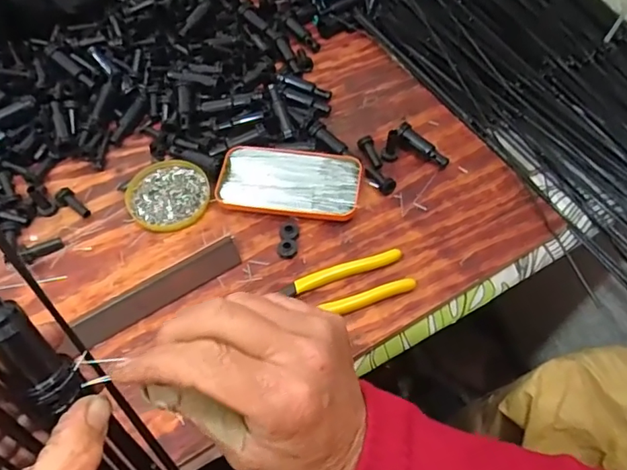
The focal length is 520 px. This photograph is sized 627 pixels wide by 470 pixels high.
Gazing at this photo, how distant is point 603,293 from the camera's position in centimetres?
82.3

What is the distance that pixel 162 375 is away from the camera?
0.749ft

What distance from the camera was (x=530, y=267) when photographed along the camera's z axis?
0.525 m

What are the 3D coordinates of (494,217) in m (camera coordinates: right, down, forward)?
(0.186, -0.018, 0.527)

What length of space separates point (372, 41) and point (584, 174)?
315mm

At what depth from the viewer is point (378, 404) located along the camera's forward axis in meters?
0.278

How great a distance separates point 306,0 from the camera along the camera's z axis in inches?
28.40

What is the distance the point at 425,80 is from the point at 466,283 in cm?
28.7

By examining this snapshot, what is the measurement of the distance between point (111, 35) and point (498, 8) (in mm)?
481

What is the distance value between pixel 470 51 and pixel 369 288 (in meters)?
0.342

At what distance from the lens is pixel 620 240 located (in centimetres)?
53.0

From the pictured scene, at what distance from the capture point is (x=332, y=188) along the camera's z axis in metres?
0.530

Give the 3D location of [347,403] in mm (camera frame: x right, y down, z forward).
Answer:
(17, 83, 254)

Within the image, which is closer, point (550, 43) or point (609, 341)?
point (550, 43)

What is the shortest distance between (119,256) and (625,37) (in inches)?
23.83

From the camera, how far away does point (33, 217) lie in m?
0.538

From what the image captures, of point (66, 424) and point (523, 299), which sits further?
point (523, 299)

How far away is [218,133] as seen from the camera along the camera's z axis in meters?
0.583

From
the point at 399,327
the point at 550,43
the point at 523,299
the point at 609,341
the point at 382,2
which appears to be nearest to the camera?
the point at 399,327

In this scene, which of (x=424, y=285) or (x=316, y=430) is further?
(x=424, y=285)

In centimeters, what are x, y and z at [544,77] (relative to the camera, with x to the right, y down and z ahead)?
(27.2, -18.5, 60.0)

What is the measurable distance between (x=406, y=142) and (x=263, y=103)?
16.9 cm

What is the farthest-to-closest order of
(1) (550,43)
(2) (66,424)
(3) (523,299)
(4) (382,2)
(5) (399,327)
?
(3) (523,299), (4) (382,2), (1) (550,43), (5) (399,327), (2) (66,424)
